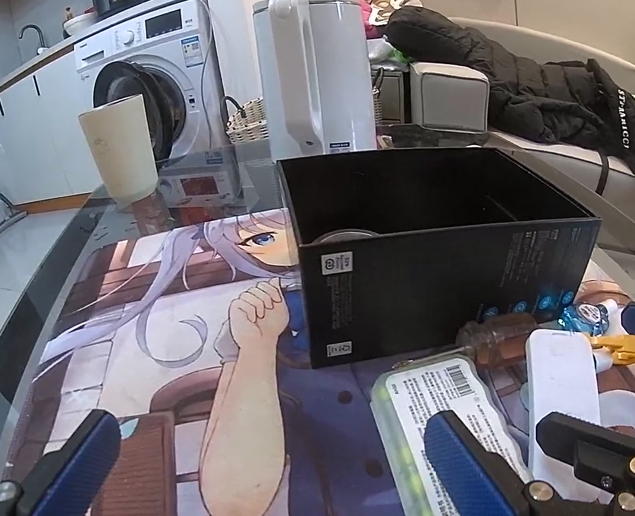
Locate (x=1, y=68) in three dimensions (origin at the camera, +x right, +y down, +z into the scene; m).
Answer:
(-1.985, -1.381, 1.484)

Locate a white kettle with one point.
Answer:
[316,71]

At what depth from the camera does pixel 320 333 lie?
0.17m

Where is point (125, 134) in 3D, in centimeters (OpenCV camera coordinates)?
(-21.8, -15.3, 36.9)

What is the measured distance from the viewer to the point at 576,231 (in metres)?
0.16

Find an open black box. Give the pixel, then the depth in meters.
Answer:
(442, 256), 0.157 meters

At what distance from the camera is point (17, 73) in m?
1.22

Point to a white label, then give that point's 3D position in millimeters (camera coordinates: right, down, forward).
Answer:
(433, 398), at (51, 58, 143)

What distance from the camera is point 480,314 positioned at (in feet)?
0.60

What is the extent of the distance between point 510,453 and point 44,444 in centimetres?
23.0

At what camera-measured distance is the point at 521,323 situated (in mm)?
169

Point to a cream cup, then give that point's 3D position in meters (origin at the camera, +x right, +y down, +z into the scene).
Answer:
(120, 148), at (-0.226, -0.137, 0.373)

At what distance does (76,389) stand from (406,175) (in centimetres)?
26.4

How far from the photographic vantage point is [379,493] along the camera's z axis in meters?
0.12

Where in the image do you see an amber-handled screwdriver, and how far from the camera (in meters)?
(501, 337), 0.164 meters

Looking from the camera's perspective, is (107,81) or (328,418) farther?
(107,81)

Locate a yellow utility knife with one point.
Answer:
(625,348)

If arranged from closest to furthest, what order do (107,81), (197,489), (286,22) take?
(197,489)
(286,22)
(107,81)

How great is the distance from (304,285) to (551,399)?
126mm

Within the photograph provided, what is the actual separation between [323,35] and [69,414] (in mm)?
421

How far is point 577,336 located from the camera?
5.91 inches

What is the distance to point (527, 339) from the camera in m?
0.16

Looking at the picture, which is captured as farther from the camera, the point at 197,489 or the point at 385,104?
the point at 385,104
